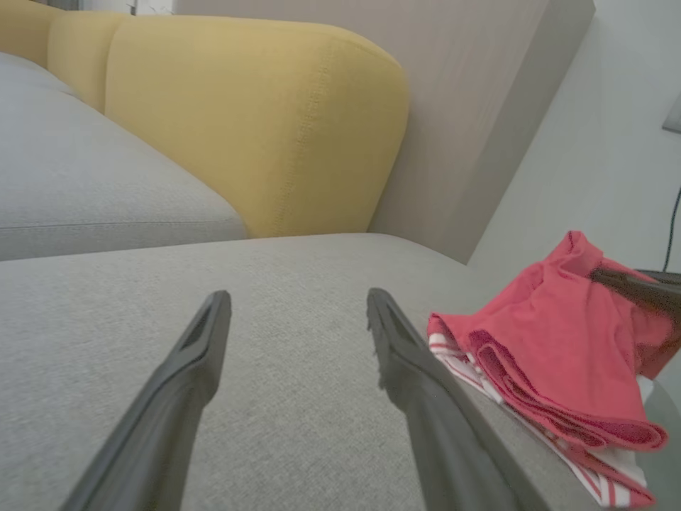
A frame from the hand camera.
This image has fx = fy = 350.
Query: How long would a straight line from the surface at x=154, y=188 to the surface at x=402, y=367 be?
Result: 53.9 cm
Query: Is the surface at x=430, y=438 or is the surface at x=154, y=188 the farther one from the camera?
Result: the surface at x=154, y=188
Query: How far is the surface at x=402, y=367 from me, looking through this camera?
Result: 7.9 cm
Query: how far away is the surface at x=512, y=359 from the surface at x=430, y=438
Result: 23.7 cm
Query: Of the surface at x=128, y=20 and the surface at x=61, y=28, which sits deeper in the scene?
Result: the surface at x=61, y=28
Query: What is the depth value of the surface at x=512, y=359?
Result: 27.2 cm
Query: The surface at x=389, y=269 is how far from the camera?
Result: 44.9 cm
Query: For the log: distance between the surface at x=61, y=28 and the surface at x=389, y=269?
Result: 220.7 cm
